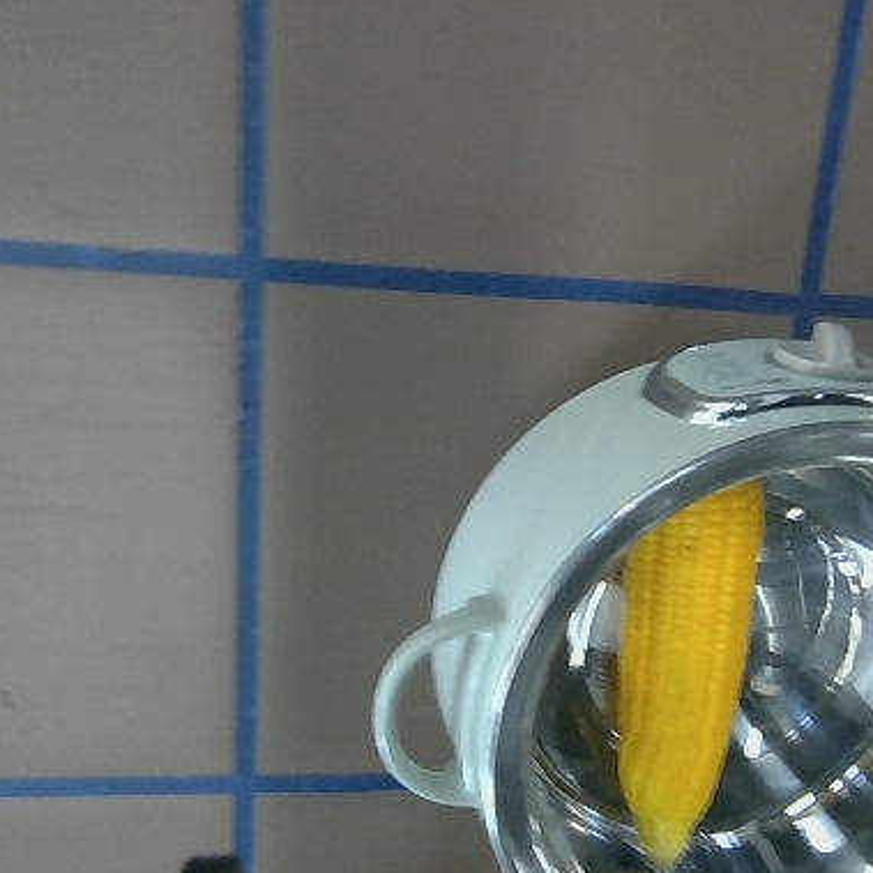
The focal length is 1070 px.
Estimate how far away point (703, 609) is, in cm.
40.3
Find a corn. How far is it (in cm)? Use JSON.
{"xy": [689, 572], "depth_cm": 39.9}
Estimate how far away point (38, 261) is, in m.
0.42
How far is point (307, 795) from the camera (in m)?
0.51
